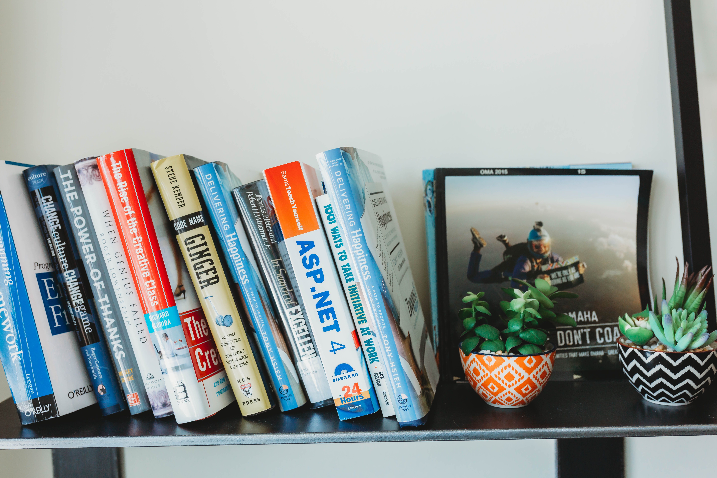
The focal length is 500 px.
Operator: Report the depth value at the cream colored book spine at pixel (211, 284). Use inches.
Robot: Approx. 16.9 in
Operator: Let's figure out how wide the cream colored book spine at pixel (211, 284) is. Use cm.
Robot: Approx. 2.8 cm
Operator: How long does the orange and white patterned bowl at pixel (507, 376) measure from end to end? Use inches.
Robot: Approx. 2.9 in
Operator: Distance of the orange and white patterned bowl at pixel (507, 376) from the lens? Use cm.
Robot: Approx. 43.1 cm
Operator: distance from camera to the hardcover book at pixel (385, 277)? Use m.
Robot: Approx. 0.415 m
